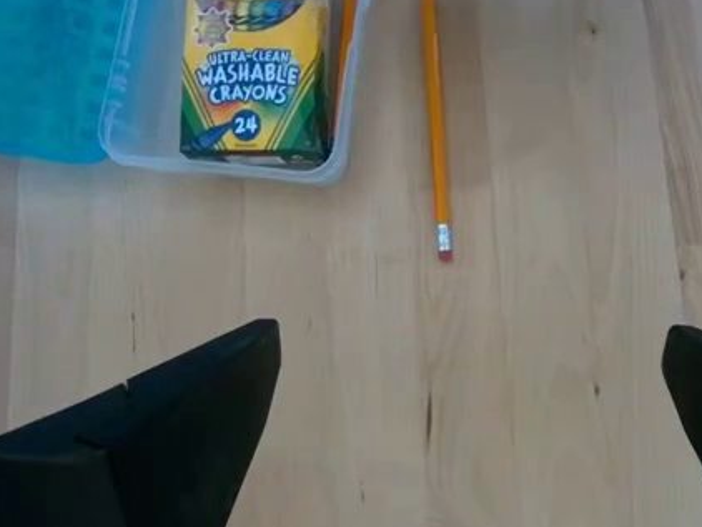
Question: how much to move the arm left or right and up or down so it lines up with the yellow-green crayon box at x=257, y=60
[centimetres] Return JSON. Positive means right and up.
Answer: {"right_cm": -9.6, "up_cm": 5.7}

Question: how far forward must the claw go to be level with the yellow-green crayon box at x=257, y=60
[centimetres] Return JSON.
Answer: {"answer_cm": 19.4}

